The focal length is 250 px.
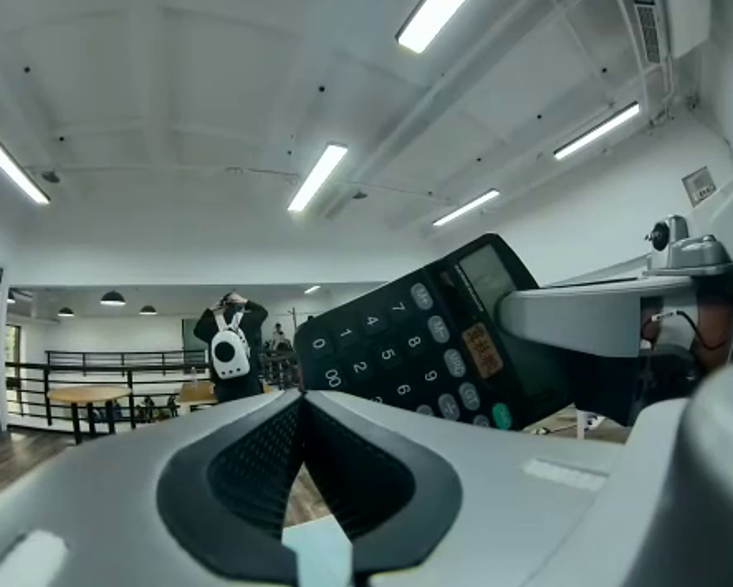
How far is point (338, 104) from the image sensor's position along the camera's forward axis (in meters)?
2.19

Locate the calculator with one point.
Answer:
(422,343)

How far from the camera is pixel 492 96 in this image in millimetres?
2242

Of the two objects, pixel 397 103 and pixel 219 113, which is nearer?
pixel 219 113

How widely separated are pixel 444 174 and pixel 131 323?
7.67 metres

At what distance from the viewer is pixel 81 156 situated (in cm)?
144.4

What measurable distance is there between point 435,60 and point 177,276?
13.170 ft

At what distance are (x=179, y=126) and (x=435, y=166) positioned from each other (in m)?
3.40

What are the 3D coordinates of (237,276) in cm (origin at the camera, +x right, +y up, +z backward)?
(-187.3, 22.4, -329.9)

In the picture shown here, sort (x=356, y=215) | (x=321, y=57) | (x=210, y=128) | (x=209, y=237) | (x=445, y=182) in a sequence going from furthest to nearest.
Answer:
1. (x=356, y=215)
2. (x=445, y=182)
3. (x=209, y=237)
4. (x=210, y=128)
5. (x=321, y=57)

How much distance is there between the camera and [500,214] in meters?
4.54

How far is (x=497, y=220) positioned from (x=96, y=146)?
635.7 cm

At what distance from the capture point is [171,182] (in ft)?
8.30

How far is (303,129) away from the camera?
2422mm

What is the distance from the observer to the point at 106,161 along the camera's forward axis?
171.8cm

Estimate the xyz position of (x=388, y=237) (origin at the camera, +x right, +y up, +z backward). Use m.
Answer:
(0.462, 1.149, -5.129)

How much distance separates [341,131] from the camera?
2.58 meters

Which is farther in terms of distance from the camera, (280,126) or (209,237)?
(209,237)
